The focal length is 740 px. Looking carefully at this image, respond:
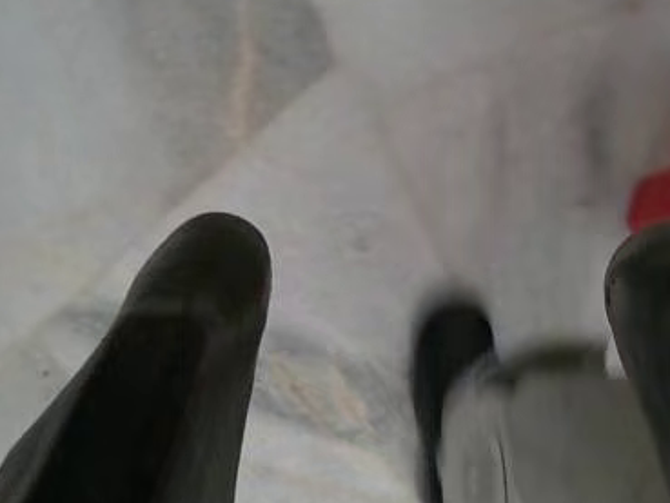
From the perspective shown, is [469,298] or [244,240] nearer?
[244,240]

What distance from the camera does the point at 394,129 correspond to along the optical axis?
640mm

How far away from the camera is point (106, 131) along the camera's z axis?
2.177 ft

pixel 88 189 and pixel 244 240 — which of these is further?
pixel 88 189

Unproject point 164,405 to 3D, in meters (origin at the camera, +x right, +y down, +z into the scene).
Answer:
(-0.015, 0.013, 0.065)

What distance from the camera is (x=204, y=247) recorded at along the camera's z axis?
0.311 ft

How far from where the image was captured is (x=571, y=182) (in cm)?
62.7

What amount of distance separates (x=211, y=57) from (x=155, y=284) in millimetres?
602

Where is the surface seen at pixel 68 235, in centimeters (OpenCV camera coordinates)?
(-23.7, -1.5, 66.9)

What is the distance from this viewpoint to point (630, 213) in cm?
62.2

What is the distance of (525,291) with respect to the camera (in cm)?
63.4

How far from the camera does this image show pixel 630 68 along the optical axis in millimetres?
619

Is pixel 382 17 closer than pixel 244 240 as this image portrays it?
No

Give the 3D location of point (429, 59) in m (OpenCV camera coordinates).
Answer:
(0.082, -0.169, 0.635)

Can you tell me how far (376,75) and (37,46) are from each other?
30.5cm

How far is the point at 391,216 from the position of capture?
642 mm

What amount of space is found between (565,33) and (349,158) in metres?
0.219

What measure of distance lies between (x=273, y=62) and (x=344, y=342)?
0.834 ft

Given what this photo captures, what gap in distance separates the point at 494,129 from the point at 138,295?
58.2 centimetres

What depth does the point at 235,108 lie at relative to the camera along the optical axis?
65.2 cm

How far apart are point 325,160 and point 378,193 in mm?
55
